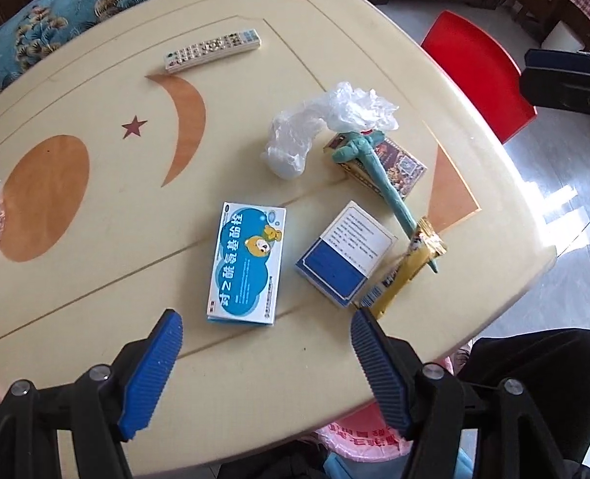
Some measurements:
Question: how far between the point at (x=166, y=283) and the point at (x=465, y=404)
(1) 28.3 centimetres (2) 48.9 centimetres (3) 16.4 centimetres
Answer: 1

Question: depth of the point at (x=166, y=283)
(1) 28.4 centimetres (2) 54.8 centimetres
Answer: 1

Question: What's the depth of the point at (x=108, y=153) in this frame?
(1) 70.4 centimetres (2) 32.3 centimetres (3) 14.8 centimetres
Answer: 2

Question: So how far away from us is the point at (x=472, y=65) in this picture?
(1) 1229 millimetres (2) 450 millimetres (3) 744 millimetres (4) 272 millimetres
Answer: 2

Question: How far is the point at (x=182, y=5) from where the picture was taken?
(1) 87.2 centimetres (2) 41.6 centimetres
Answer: 2

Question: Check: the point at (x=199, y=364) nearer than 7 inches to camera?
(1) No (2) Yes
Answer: 1

